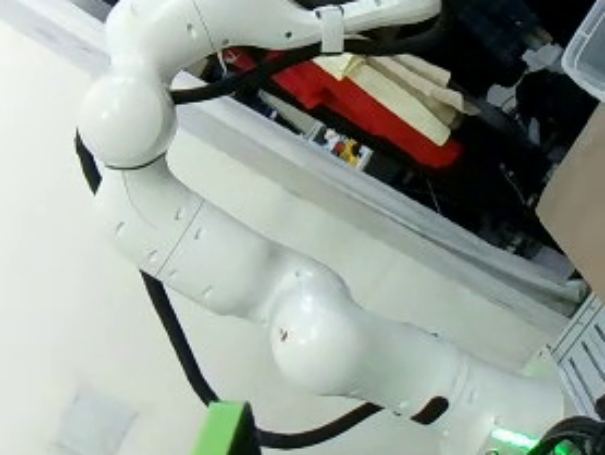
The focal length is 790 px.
depth from camera for the surface at <571, 242>
A. 0.6 m
B. 0.5 m
C. 1.2 m
D. 0.9 m
D

For the log: distance between the surface at <90, 399> and the surface at <429, 416>?
A. 0.7 m
B. 1.5 m
B

I'd like to know which is nearer the camera: the surface at <516, 292> or the surface at <429, 416>.
A. the surface at <429, 416>
B. the surface at <516, 292>
A

Which has the lower depth value, the surface at <418, 338> or the surface at <458, 334>?
A. the surface at <458, 334>
B. the surface at <418, 338>
B

How far from the camera would you say the surface at <11, 7> is?
A. 1.2 m
B. 2.0 m
C. 5.3 m
D. 3.2 m
B

